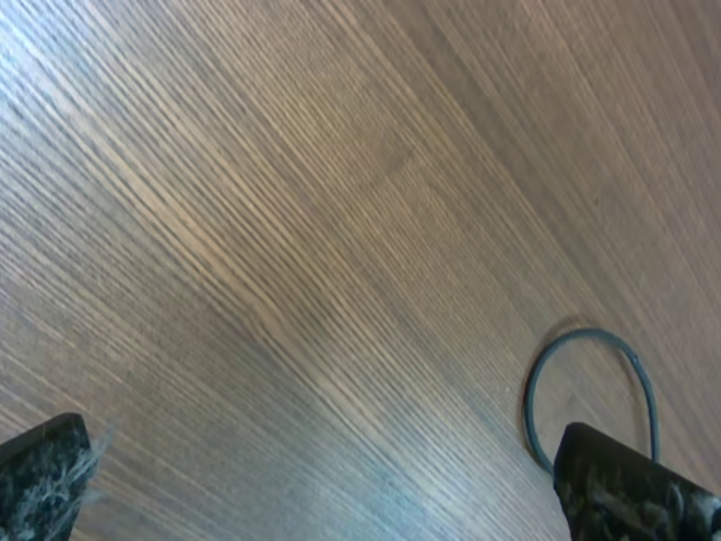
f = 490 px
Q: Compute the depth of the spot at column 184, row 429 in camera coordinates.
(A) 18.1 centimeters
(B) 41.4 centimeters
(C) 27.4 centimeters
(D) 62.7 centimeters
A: (A) 18.1 centimeters
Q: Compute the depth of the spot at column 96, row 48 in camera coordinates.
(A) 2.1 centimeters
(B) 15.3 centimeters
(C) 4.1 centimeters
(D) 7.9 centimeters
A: (B) 15.3 centimeters
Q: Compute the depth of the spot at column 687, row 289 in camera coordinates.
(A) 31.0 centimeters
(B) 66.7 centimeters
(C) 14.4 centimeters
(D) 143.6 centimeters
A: (A) 31.0 centimeters
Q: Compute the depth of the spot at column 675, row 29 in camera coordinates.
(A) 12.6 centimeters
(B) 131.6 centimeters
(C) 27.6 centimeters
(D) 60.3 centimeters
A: (C) 27.6 centimeters
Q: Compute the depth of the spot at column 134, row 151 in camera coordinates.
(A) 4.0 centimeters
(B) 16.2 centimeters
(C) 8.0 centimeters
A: (B) 16.2 centimeters
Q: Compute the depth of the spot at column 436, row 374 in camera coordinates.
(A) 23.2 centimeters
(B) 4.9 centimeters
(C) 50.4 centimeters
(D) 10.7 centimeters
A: (A) 23.2 centimeters
